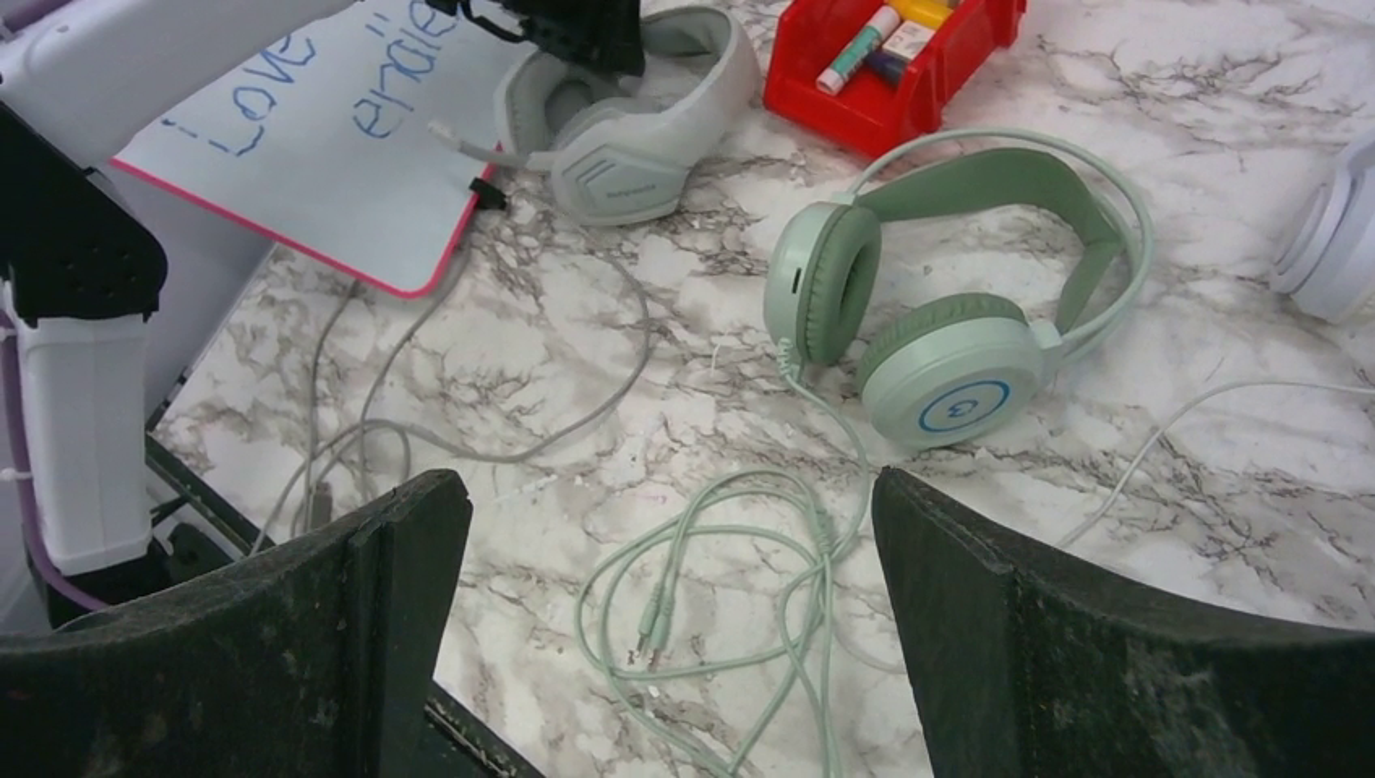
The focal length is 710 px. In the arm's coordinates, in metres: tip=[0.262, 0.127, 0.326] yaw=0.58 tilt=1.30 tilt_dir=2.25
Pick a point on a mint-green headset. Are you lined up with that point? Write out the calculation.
Mint-green headset: pixel (957, 365)
Where the gripper would land, going straight down: (861, 623)
Offset right in the image ≈ 0.072 m
Offset up in the image ≈ 0.113 m
Image right, in the arm's axes = (cos(yaw), sin(yaw)) = (cos(0.58), sin(0.58)) = (0.836, 0.548)
Image up, in the arm's axes = (-sin(yaw), cos(yaw)) = (-0.548, 0.836)
Move = offset right × image right + offset up × image up = 0.072 × (0.836, 0.548) + 0.113 × (-0.548, 0.836) = (-0.002, 0.134) m
New position = tip + move = (0.262, 0.127) + (-0.002, 0.134) = (0.260, 0.261) m
Distance to move = √((-0.002)² + 0.134²) = 0.134 m
Lined up (within 0.02 m)? 0.134 ≥ 0.02, so no
